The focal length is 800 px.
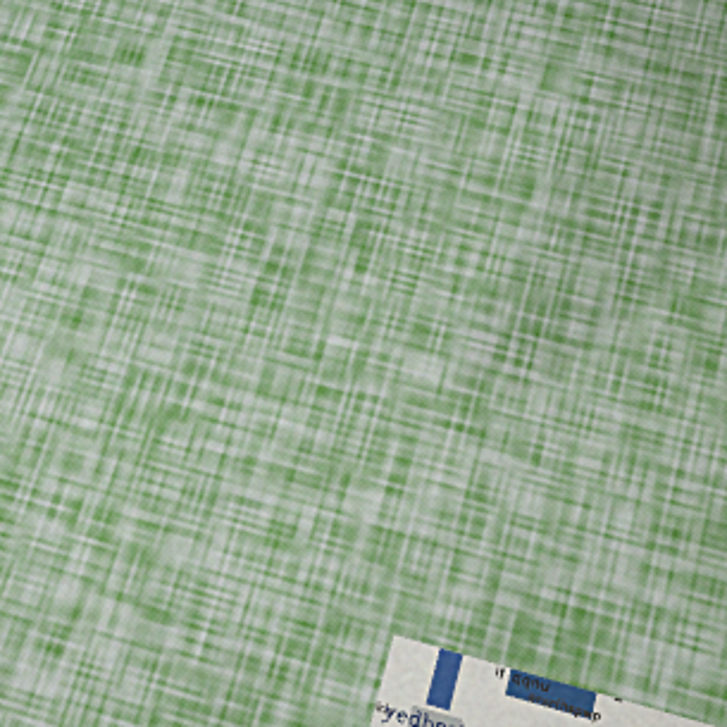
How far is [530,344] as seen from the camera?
179 millimetres

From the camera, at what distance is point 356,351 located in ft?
0.590

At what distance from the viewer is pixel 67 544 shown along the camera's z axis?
0.168 m

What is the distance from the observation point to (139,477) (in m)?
0.172

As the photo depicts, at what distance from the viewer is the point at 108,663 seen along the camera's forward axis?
0.160 m
